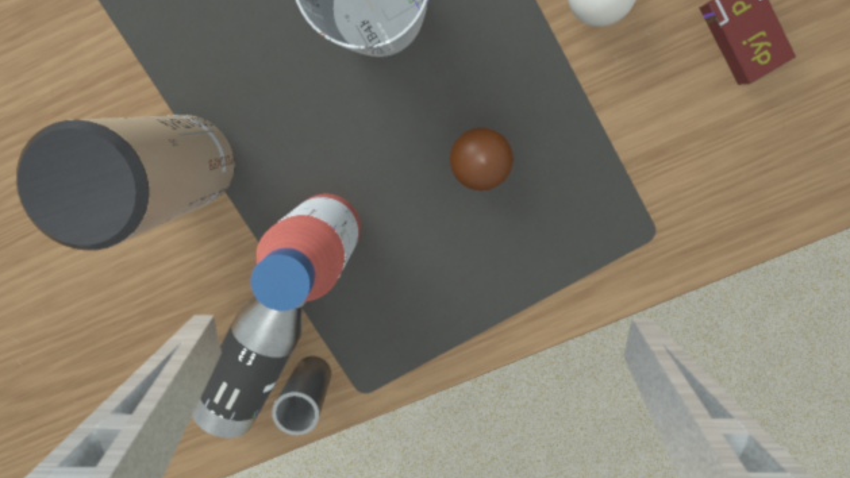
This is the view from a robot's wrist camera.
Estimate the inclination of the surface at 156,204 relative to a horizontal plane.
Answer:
~90°.
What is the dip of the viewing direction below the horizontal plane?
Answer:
~75°.
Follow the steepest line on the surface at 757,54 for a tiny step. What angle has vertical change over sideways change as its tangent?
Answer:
~0°.
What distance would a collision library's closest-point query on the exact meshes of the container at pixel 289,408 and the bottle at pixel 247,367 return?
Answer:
~0.6cm.
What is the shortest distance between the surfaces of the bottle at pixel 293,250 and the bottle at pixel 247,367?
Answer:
~1.3cm.
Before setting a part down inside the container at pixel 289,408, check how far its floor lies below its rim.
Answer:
~4.7cm.
